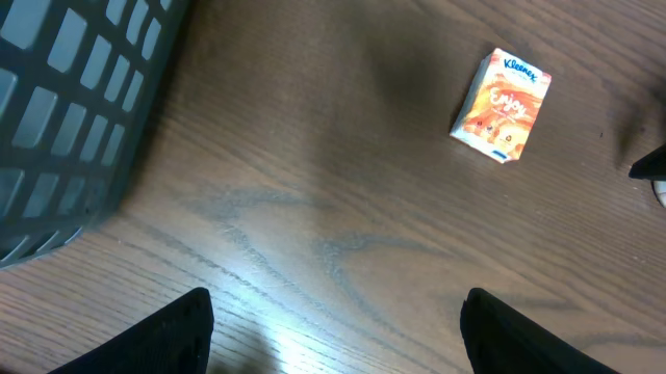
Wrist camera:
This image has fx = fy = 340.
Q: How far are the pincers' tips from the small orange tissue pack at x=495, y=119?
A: The fingertips are 21.1 cm from the small orange tissue pack at x=495, y=119.
